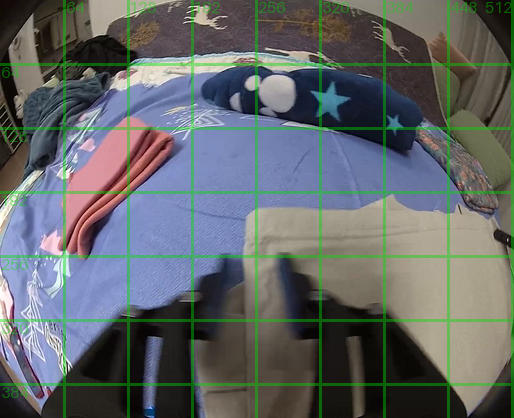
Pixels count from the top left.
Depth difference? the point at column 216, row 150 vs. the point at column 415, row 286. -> 9.3 cm.
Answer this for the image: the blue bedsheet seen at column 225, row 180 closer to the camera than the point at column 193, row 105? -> Yes.
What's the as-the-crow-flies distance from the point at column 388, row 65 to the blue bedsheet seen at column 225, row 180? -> 105.4 cm.
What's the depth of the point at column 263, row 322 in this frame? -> 9.9 cm.
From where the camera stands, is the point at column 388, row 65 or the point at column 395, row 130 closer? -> The point at column 395, row 130.
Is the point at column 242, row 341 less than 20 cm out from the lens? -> Yes.
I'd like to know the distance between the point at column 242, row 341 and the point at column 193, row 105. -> 44.0 cm.
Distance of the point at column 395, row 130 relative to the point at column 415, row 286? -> 19.6 cm.
